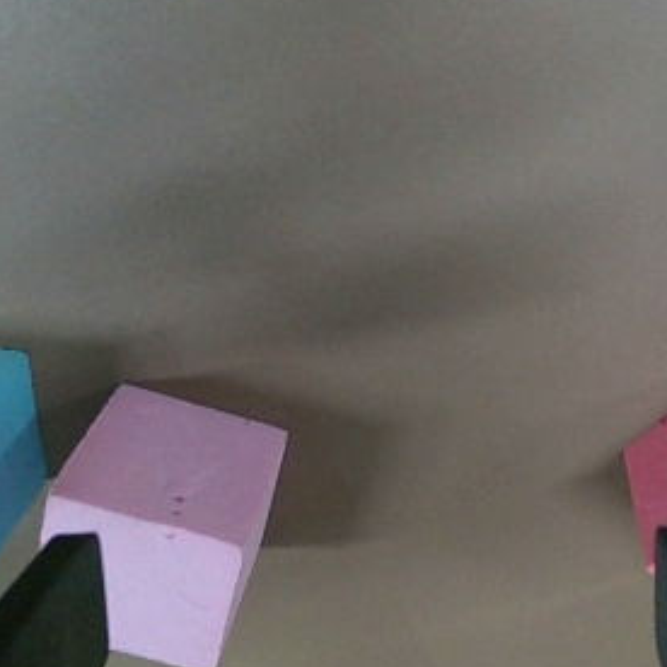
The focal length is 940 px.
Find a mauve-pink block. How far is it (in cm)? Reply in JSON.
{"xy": [167, 525], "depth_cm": 28.5}
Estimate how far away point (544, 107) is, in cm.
28.5
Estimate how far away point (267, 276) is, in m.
0.32
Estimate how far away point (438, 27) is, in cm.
27.8
